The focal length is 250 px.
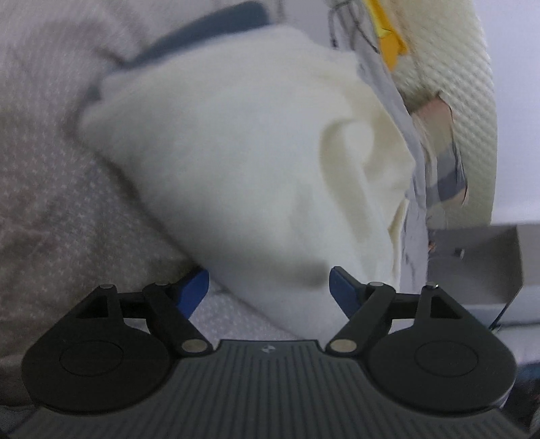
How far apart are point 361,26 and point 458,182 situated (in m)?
0.988

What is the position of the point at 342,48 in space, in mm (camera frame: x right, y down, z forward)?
(147, -346, 434)

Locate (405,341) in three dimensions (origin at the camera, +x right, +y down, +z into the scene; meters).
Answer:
(0.037, 0.035, 0.056)

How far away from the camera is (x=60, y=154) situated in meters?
0.096

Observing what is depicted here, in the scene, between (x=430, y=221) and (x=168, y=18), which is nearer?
(x=168, y=18)

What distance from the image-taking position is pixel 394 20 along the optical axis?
26.83 inches

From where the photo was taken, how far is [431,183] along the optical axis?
1036 millimetres

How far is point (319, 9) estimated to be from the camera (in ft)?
1.169

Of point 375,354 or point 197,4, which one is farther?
point 197,4

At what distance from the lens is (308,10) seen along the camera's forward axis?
12.63 inches

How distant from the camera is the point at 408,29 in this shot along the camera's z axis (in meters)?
0.687

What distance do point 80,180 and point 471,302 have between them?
6.767ft

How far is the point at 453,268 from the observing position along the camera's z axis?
1.562 m

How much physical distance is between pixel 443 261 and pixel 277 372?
210.7cm

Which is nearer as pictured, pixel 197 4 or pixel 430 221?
pixel 197 4

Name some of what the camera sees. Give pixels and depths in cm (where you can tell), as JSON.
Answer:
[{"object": "grey box", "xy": [479, 263], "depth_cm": 143.5}, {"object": "cream textured cloth", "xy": [472, 84]}, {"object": "white fleece garment", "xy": [236, 162]}, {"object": "pale patterned bedspread", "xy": [50, 202]}]

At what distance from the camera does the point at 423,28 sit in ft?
2.148

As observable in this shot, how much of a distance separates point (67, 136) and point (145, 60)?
7.1cm
